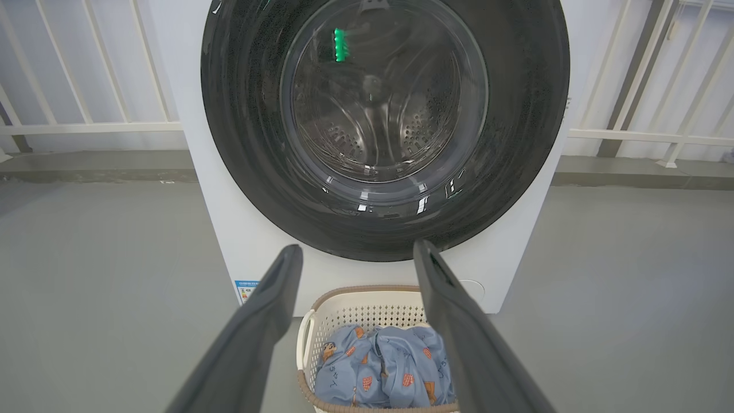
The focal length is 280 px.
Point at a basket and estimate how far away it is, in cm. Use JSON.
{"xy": [370, 306], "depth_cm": 55.4}
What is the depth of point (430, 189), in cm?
47.3
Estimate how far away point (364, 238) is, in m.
0.466
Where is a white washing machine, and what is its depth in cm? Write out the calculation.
Pixel: (373, 108)
Opposite edges: (192, 157), (558, 157)
Size in the image = 558 - 192 = 366 px
Physical size ≈ 56.8 cm
Distance from the camera = focal length · physical size / size in the image = 280 · 56.8 / 366 = 43.5 cm
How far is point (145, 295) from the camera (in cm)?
67.5
